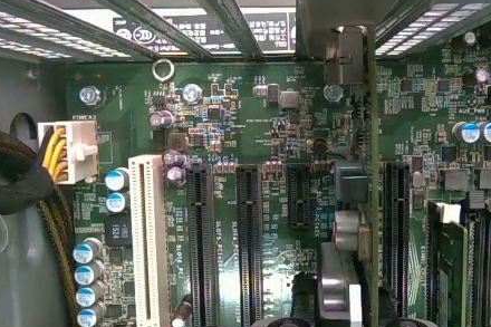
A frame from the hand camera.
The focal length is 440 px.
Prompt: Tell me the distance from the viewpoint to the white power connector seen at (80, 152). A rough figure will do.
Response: About 16 cm.

